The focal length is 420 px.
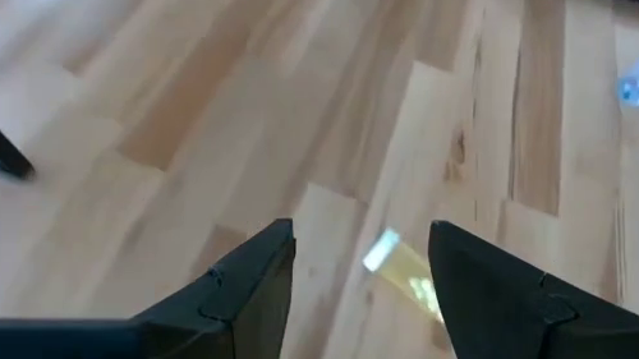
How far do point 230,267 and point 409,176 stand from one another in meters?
0.23

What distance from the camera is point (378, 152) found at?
29.7cm

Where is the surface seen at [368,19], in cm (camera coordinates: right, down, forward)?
(4.4, -14.1, 36.1)

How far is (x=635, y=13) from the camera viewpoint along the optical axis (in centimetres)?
42.4

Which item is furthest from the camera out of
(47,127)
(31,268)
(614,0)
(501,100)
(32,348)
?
(614,0)

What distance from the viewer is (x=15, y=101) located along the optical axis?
277mm

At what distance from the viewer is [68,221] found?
0.805 ft

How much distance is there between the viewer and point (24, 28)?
0.31 metres

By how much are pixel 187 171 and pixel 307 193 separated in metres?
0.08

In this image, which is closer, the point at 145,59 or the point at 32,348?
the point at 32,348

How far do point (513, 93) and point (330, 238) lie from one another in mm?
207

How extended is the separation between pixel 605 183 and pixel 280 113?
0.835 feet

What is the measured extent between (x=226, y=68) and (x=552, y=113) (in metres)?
0.27

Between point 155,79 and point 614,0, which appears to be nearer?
point 155,79

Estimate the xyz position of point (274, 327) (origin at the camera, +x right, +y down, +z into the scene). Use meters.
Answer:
(-0.009, 0.030, 0.084)

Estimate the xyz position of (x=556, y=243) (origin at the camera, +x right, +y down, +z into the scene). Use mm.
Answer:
(165, 44, 282)

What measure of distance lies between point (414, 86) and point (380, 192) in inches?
4.10

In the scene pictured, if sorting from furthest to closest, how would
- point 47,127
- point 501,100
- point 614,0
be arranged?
point 614,0
point 501,100
point 47,127

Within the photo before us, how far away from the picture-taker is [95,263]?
9.33 inches

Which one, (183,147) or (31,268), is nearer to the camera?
(31,268)

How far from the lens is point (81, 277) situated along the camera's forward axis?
232 millimetres

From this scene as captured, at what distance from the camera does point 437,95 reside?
0.33 meters

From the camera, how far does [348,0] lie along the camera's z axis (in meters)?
0.37
